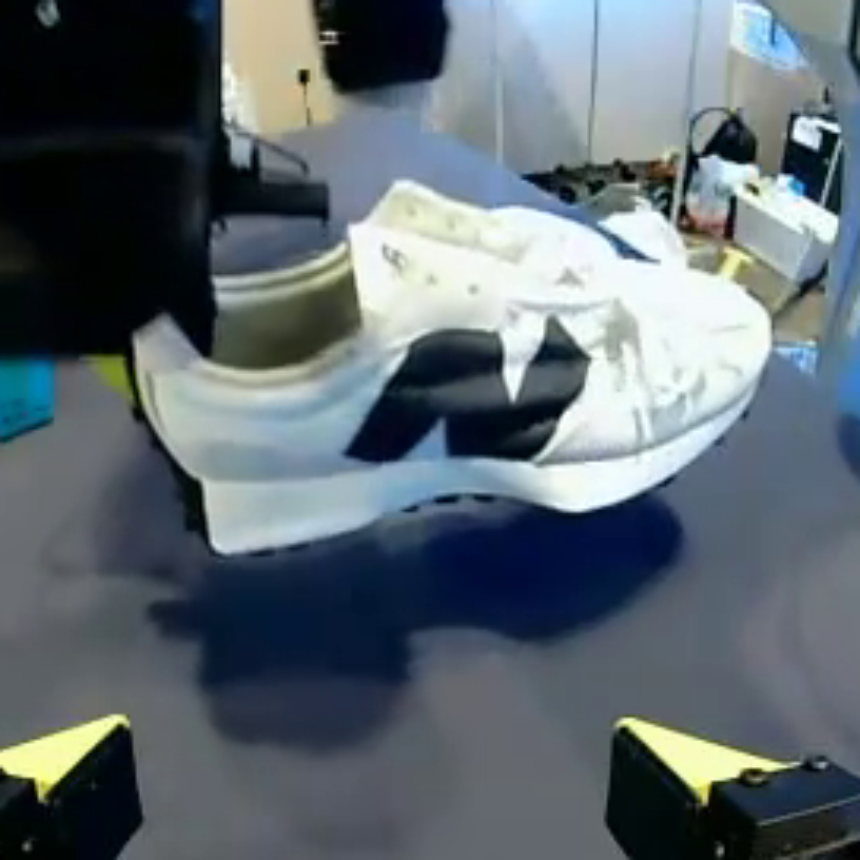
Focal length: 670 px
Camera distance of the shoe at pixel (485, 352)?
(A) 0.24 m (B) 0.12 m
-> (A) 0.24 m
